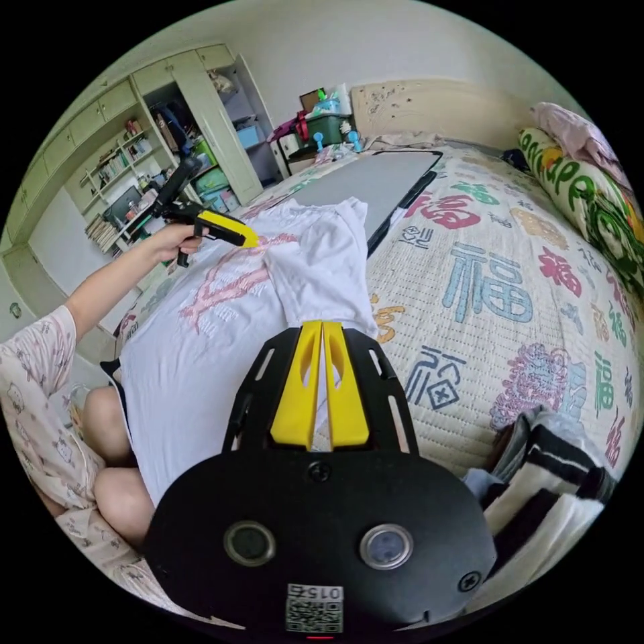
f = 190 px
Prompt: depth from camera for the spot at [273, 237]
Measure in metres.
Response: It's roughly 0.510 metres from the lens.

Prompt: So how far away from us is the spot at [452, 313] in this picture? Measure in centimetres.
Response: The camera is 25.5 centimetres from the spot at [452, 313].

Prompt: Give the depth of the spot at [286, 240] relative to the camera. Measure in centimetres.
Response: Close to 47.5 centimetres.

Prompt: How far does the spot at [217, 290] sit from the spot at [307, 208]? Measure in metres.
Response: About 0.400 metres.

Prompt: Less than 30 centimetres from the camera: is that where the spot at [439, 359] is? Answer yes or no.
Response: yes

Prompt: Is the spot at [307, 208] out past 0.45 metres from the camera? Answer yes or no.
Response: yes

